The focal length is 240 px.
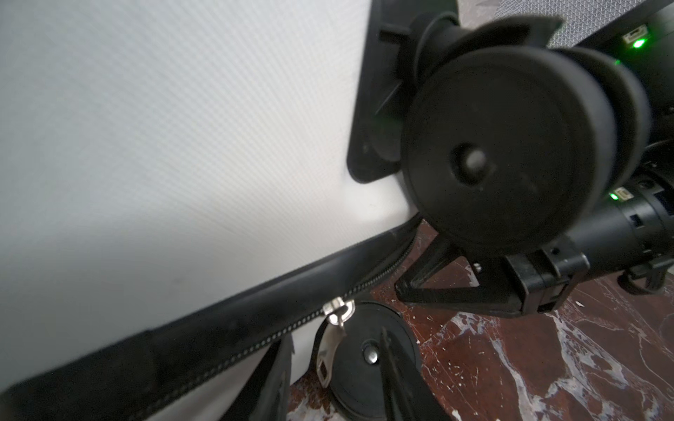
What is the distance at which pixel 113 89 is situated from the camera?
38 millimetres

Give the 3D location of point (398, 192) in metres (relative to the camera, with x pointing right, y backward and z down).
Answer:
(0.026, -0.099, -0.007)

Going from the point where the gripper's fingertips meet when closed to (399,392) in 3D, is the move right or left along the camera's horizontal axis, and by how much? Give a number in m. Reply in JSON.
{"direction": "right", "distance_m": 0.018}

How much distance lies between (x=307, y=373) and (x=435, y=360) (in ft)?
0.33

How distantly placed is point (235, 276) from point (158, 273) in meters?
0.02

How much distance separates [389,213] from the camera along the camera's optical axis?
9.7 cm

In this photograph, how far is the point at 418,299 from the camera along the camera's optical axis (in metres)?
0.18

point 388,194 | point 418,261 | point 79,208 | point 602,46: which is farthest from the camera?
point 418,261

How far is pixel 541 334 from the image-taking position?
222 mm

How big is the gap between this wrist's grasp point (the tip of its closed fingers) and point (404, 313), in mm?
144

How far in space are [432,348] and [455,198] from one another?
6.58 inches

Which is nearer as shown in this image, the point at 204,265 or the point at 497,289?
the point at 204,265

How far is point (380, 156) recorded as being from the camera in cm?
8.7

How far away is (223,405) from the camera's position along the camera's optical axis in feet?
0.33

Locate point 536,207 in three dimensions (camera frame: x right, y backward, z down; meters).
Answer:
(0.051, -0.061, 0.000)

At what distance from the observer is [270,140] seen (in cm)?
5.4

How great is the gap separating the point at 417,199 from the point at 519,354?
0.681ft

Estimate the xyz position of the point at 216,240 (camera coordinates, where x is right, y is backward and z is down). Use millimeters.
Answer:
(-28, -56, 7)

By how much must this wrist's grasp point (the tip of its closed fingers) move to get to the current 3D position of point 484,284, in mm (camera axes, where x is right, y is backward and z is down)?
(94, -54, -7)

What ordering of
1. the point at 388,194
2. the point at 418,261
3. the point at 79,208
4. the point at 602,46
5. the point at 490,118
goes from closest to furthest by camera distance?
the point at 79,208 → the point at 490,118 → the point at 388,194 → the point at 602,46 → the point at 418,261

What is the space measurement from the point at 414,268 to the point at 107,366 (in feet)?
0.58

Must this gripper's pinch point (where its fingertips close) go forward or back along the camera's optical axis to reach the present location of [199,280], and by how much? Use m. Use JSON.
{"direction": "back", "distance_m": 0.036}

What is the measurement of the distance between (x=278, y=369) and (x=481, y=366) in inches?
7.56

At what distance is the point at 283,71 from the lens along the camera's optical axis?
5.0 cm

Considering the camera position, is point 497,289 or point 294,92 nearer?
point 294,92

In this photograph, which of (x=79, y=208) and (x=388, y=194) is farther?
(x=388, y=194)

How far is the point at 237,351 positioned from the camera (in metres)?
0.07
